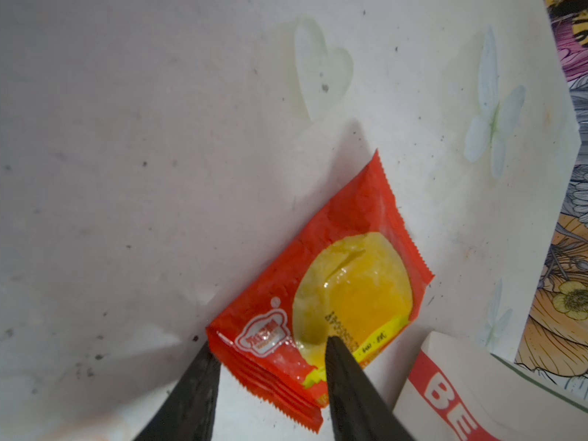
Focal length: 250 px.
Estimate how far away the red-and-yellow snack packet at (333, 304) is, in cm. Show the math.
True size ≈ 8.9 cm
Endpoints: (251, 390), (405, 230)
Size in the image = √((405 - 251)² + (390 - 230)²) = 222 px
Depth = focal length · true size / size in the image = 250 · 8.9 / 222 = 10.0 cm
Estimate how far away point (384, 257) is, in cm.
10.1
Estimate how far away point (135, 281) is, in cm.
7.8
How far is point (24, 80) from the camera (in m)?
0.058
